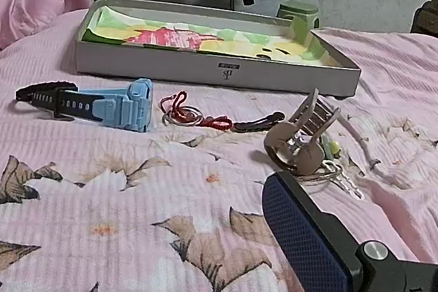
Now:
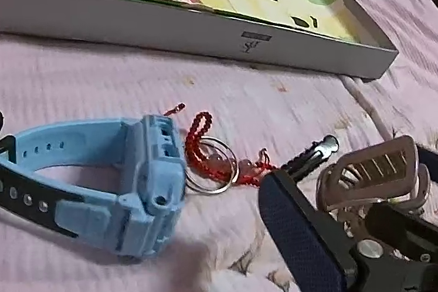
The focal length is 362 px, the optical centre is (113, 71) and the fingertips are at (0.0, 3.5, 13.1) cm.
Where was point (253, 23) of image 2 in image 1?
[224, 58]
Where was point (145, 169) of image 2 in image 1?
[131, 85]
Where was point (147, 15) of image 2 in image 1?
[159, 57]
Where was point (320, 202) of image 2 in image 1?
[266, 144]
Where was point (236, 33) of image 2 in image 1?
[214, 64]
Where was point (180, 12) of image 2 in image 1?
[178, 54]
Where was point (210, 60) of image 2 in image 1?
[205, 85]
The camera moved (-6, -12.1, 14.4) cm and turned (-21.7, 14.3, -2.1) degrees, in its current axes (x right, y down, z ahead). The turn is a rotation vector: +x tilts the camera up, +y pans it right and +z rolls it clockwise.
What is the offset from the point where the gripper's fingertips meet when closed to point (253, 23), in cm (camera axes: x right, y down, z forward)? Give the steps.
Same point in image 1: (224, 58)
Lens distortion: noticeable, but triangulation still works here
With the camera's turn undone = (224, 58) rotated by (21.7, -14.3, 2.1) degrees = (138, -82)
Disparity in x = 138 - 253 = -115 px
Pixels from centre = 138 - 113 = 25 px
Depth = (focal length * move right - pixels from centre * move ahead) / disparity = (362 * (-6) - 25 * 14.4) / (-115) = (-2172 - 360) / (-115) = -2532 / (-115) = 22.0 cm
Right of the camera ~ 9.1 cm
Down from the camera ~ -3.1 cm
Offset = (right, down, depth) - fingertips = (9.1, -3.1, 22.0) - (0.0, 3.5, 13.1) = (9.1, -6.6, 8.9) cm
Between the fingers? no
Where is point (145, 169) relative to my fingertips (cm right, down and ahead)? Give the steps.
Same point in image 1: (131, 85)
Lens distortion: small
With the camera's turn undone = (131, 85) rotated by (21.7, -14.3, 2.1) degrees = (39, -60)
Disparity in y = -60 - 169 = -229 px
Pixels from centre = -60 - 71 = -131 px
Depth = (focal length * move down - pixels from centre * move ahead) / disparity = (362 * (-12.1) - (-131) * 14.4) / (-229) = (-4380.2 - (-1886.4)) / (-229) = -2493.8 / (-229) = 10.9 cm
Right of the camera = (x - centre x) * depth / focal length = (145 - 113) * 10.9 / 362 = 1.0 cm
Down from the camera = (y - centre y) * depth / focal length = (169 - 71) * 10.9 / 362 = 3.0 cm
Offset = (right, down, depth) - fingertips = (1.0, 3.0, 10.9) - (0.0, 3.5, 13.1) = (1.0, -0.5, -2.2) cm
Between the fingers? maybe
